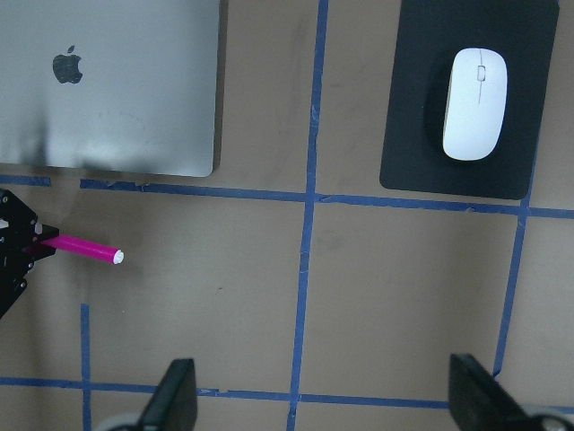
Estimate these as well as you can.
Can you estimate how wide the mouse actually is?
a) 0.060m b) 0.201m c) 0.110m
a
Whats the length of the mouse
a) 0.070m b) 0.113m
b
